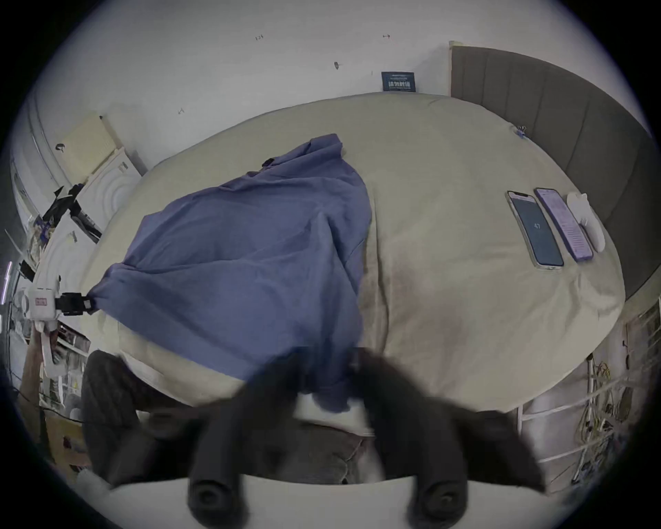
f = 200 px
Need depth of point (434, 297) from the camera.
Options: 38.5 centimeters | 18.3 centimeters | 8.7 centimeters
18.3 centimeters

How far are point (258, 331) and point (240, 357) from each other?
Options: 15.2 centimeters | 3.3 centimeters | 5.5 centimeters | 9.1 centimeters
3.3 centimeters

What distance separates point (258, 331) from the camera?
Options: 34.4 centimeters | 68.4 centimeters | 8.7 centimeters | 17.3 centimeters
17.3 centimeters

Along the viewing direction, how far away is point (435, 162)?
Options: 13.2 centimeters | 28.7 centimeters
28.7 centimeters

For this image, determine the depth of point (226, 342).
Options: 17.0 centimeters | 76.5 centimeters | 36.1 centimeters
17.0 centimeters

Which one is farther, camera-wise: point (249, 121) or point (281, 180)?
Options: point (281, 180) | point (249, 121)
point (249, 121)

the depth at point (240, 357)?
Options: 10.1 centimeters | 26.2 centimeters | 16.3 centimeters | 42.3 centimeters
16.3 centimeters

